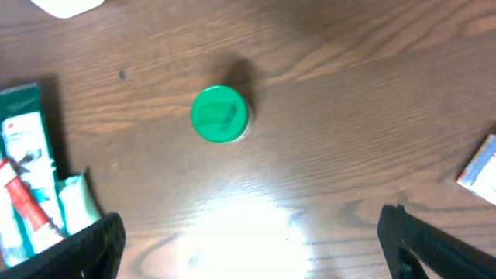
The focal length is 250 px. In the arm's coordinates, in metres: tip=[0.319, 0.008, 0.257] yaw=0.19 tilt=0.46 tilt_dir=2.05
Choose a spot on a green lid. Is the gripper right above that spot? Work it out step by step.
Green lid: pixel (219, 111)
Where the gripper would land: (273, 165)
Gap right in the picture ≈ -0.057 m
Gap up in the picture ≈ 0.068 m
Picture right, in the arm's axes = (cos(yaw), sin(yaw)) = (cos(0.19), sin(0.19)) = (0.982, 0.189)
Picture up, in the arm's axes = (-sin(yaw), cos(yaw)) = (-0.189, 0.982)
Move = gap right × picture right + gap up × picture up = -0.057 × (0.982, 0.189) + 0.068 × (-0.189, 0.982) = (-0.069, 0.056) m
Target = tip + move = (0.319, 0.008) + (-0.069, 0.056) = (0.250, 0.064) m
Distance to move = √((-0.069)² + 0.056²) = 0.089 m
Lined up (within 0.02 m)? 0.089 ≥ 0.02, so no
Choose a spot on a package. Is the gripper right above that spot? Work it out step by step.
Package: pixel (477, 177)
Where the gripper would land: (273, 165)
Gap right in the picture ≈ 0.251 m
Gap up in the picture ≈ -0.009 m
Picture right, in the arm's axes = (cos(yaw), sin(yaw)) = (cos(0.19), sin(0.19)) = (0.982, 0.189)
Picture up, in the arm's axes = (-sin(yaw), cos(yaw)) = (-0.189, 0.982)
Move = gap right × picture right + gap up × picture up = 0.251 × (0.982, 0.189) + (-0.009) × (-0.189, 0.982) = (0.248, 0.039) m
Target = tip + move = (0.319, 0.008) + (0.248, 0.039) = (0.567, 0.047) m
Distance to move = √(0.248² + 0.039²) = 0.251 m
Lined up (within 0.02 m)? 0.251 ≥ 0.02, so no
